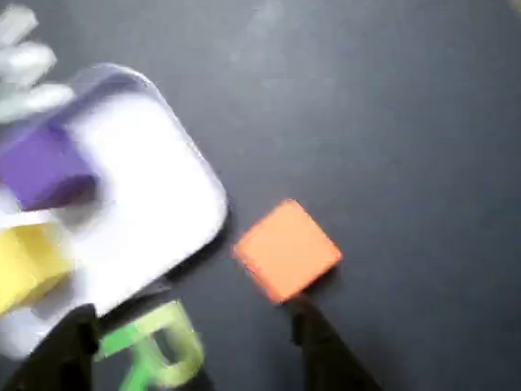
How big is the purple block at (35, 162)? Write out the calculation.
Physical span ≈ 3.5 cm
Opposite edges: (22, 135), (58, 207)
Apparent span = √((58 - 22)² + (207 - 135)²) = 80 px
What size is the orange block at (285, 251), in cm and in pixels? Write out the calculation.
Physical span ≈ 3.2 cm
Opposite edges: (255, 277), (317, 226)
Apparent span = √((317 - 255)² + (277 - 226)²) = 80 px
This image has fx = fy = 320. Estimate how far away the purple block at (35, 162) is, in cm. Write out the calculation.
Depth = focal length × physical span / apparent span = 320 × 3.5 / 80 = 14.0 cm
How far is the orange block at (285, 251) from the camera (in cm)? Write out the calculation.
Depth = focal length × physical span / apparent span = 320 × 3.2 / 80 = 12.8 cm
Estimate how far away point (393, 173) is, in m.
0.148
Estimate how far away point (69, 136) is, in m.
0.153
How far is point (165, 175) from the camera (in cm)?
15.1
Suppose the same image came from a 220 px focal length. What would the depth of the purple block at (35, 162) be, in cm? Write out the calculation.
Depth = focal length × physical span / apparent span = 220 × 3.5 / 80 = 9.6 cm
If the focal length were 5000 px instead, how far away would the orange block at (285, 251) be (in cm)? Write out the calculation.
Depth = focal length × physical span / apparent span = 5000 × 3.2 / 80 = 200.0 cm
